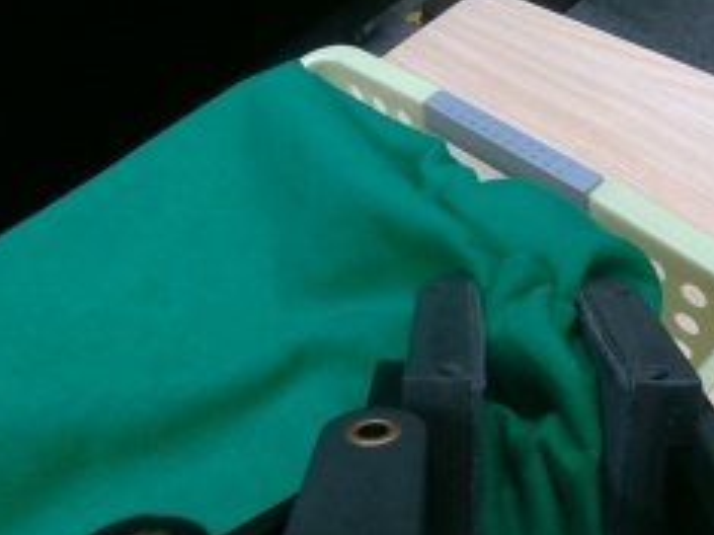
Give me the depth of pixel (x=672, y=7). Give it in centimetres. approximately 139.7 centimetres
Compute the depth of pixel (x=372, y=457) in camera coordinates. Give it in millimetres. approximately 64 millimetres
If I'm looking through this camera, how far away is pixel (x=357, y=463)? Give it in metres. approximately 0.063 metres
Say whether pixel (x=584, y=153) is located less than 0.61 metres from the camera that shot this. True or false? true
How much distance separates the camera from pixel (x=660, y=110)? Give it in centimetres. approximately 32.9 centimetres
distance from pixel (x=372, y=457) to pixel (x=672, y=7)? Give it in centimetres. approximately 162.4 centimetres
